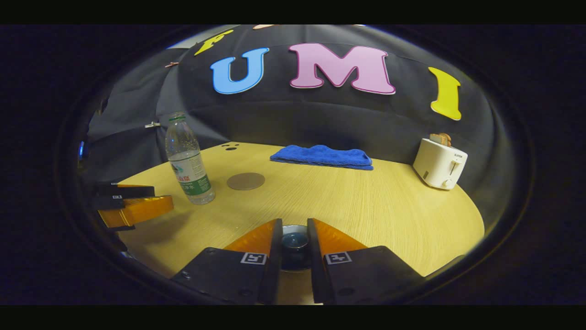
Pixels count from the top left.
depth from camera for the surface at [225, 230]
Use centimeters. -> 20.8 cm
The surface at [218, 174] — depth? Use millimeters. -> 413 mm
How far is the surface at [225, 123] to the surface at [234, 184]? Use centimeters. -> 56.8 cm
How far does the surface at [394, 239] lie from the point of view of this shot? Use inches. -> 7.0 in
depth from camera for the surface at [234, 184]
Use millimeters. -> 362 mm
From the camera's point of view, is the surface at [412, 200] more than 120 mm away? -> yep
